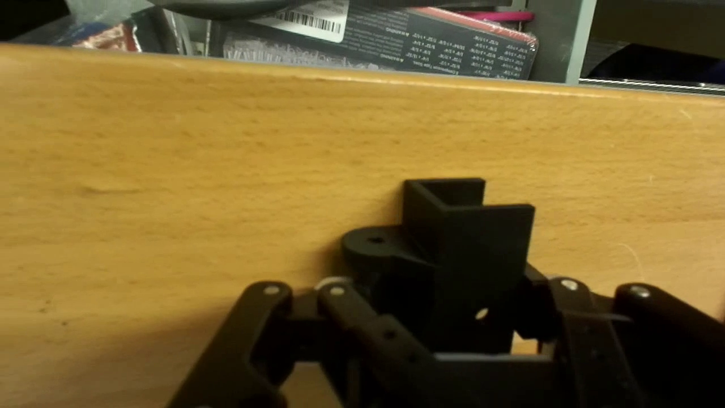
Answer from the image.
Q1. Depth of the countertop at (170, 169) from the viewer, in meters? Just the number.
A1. 0.131

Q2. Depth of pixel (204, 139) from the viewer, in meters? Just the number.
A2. 0.131

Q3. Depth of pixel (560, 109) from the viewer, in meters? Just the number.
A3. 0.162

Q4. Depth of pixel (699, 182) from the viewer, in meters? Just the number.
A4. 0.193

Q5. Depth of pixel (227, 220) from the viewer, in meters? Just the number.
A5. 0.141

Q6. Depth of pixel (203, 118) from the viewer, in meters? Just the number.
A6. 0.129

